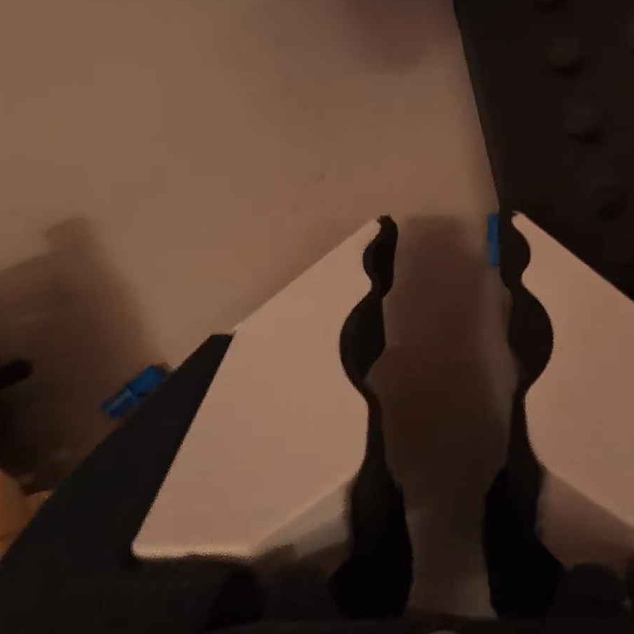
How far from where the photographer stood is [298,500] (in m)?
0.072

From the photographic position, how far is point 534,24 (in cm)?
14.6

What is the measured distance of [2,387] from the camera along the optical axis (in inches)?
6.15

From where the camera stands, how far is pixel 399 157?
0.166 meters

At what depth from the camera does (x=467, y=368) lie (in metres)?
0.153

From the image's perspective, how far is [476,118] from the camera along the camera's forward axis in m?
0.164
